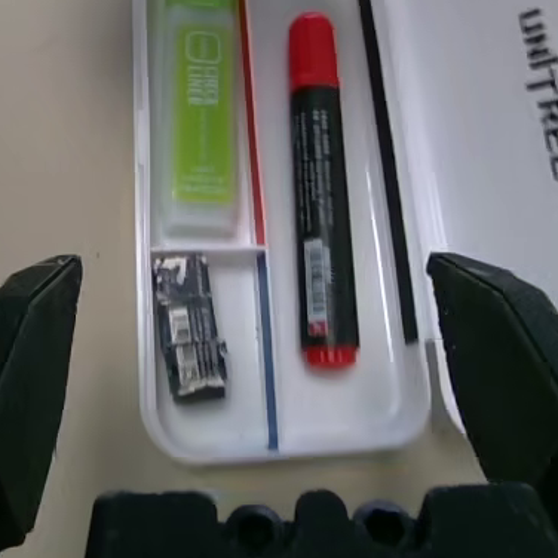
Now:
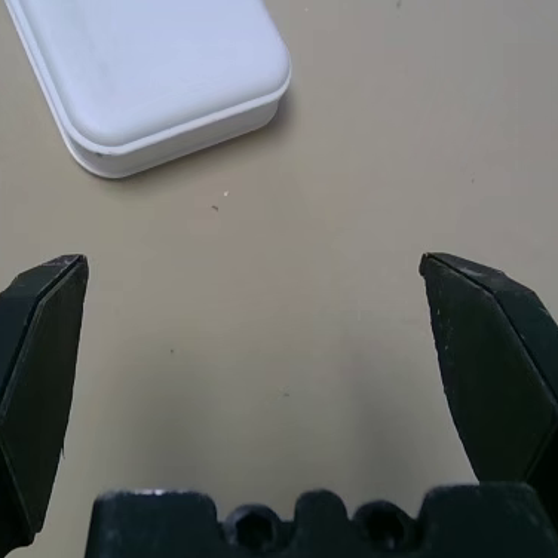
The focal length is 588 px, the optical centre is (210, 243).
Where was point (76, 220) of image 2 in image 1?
hidden
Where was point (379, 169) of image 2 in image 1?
hidden
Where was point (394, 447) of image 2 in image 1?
out of view
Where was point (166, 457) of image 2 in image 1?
out of view
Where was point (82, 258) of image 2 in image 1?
on the gripper
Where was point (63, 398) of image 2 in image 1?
on the gripper
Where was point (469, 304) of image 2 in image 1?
on the gripper
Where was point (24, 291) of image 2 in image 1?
on the gripper
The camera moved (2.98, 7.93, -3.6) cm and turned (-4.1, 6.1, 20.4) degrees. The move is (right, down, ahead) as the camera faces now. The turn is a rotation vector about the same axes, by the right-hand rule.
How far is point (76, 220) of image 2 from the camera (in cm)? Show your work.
Match in image 1: hidden, so can't triangulate
Depth ≈ 20.9 cm
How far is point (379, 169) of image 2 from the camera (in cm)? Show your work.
Match in image 1: hidden, so can't triangulate
Depth ≈ 23.4 cm
